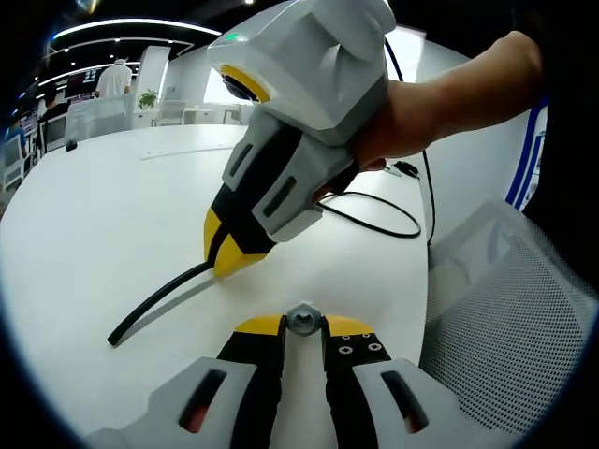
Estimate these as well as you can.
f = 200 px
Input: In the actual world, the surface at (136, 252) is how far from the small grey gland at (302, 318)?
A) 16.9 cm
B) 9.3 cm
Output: A)
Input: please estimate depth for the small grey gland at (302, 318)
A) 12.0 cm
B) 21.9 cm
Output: A)
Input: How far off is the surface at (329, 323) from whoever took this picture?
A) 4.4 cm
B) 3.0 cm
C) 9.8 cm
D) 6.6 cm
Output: C)
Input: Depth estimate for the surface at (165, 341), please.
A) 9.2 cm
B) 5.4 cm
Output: A)
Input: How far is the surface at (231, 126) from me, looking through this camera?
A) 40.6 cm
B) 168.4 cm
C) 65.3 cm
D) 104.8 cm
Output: D)
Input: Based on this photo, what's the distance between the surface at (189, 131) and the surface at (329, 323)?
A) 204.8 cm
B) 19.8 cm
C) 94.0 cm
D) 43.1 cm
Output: C)
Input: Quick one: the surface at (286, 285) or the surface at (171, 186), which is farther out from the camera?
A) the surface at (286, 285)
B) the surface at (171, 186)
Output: B)
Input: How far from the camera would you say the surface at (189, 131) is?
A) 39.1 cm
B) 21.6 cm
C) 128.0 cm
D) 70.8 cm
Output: D)
